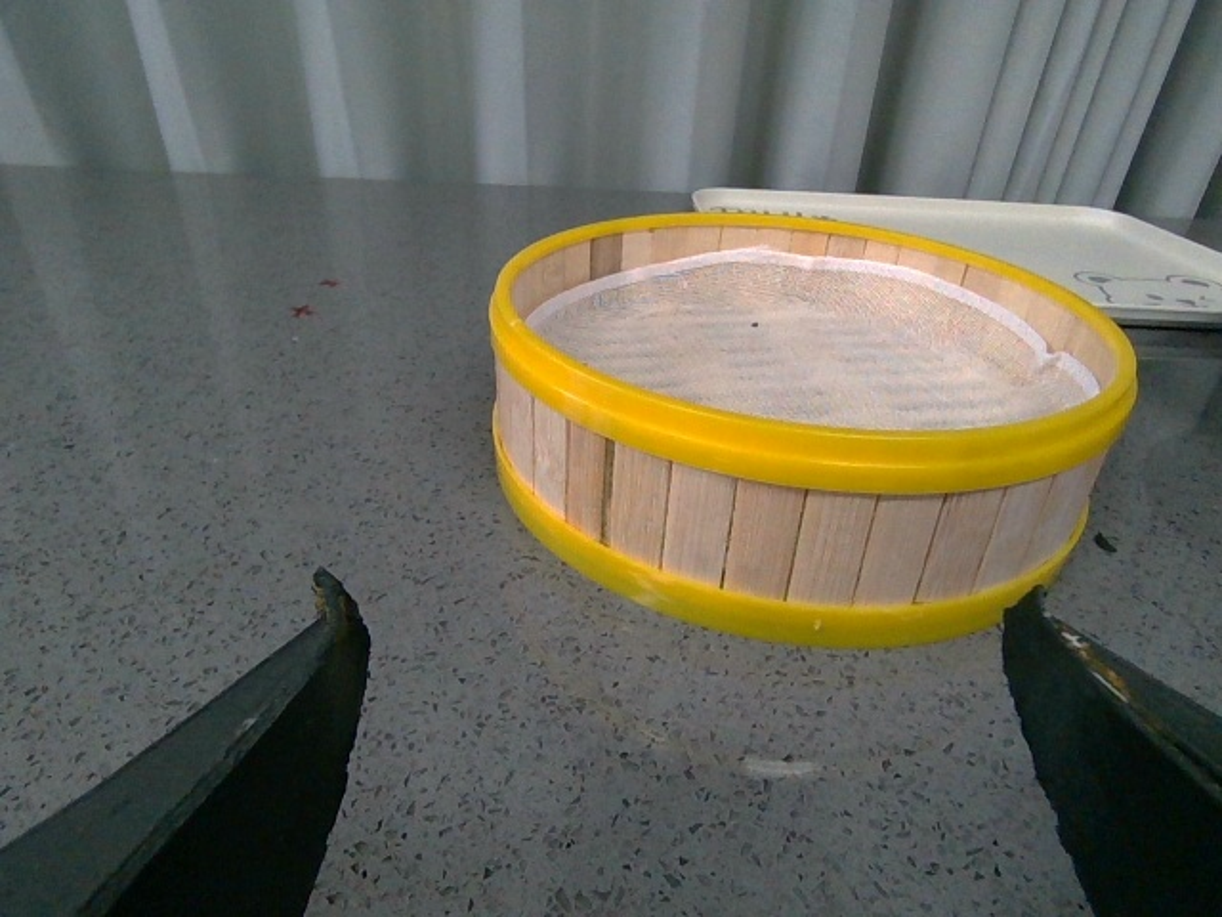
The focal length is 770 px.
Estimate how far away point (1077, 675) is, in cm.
8.4
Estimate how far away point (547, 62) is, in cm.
66.1
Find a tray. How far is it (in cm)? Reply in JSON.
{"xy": [1127, 266], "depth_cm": 57.8}
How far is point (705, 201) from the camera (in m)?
0.669
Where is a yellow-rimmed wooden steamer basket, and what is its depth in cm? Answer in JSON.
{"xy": [732, 520], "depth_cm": 19.6}
